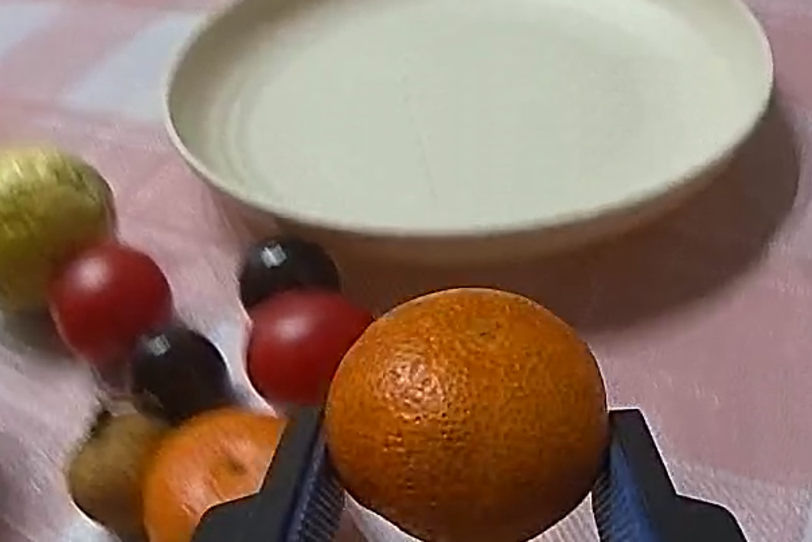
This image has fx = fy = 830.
To fit around the round orange mandarin, the fingers should spread 34 mm.
The camera sees the round orange mandarin at a depth of 89 mm.
